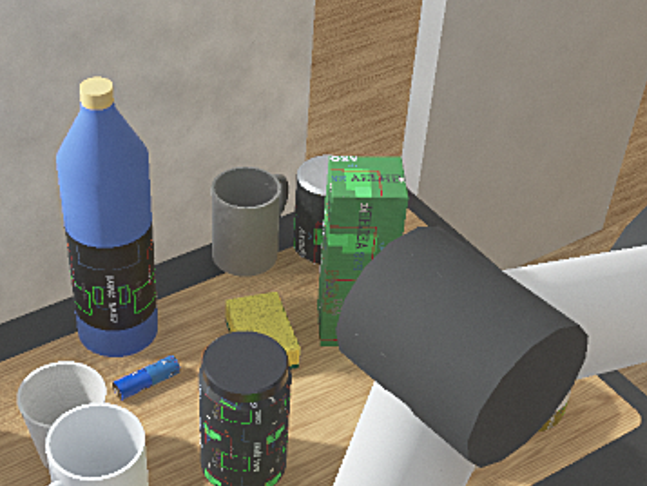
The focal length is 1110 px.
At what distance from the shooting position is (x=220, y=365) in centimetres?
97.0

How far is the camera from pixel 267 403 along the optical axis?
3.162 feet

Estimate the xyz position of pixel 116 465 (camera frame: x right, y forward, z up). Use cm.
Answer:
(-19.6, 103.0, -21.0)

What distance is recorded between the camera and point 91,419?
3.237 ft

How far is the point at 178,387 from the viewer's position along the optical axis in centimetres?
114.3

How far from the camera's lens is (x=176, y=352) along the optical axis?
118.0cm

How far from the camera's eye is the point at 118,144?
3.341 ft

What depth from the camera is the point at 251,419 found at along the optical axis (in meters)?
0.97

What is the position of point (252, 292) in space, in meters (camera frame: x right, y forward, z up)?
(-0.081, 1.259, -0.057)

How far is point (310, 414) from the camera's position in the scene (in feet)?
3.70

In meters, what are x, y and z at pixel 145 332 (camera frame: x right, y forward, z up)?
(-0.190, 1.169, -0.096)

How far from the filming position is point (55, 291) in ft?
4.94
